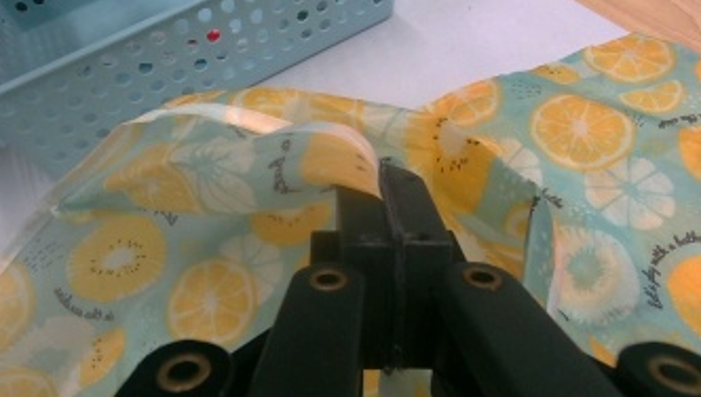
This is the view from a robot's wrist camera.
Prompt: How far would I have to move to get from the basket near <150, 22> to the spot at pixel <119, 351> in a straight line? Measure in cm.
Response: 17.2 cm

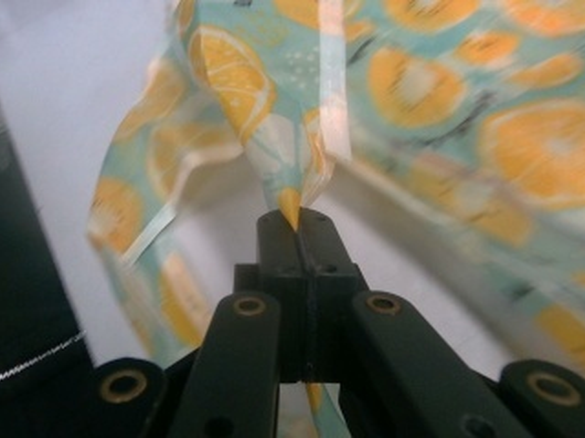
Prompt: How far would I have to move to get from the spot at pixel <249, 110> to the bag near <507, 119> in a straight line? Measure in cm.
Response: 12.5 cm

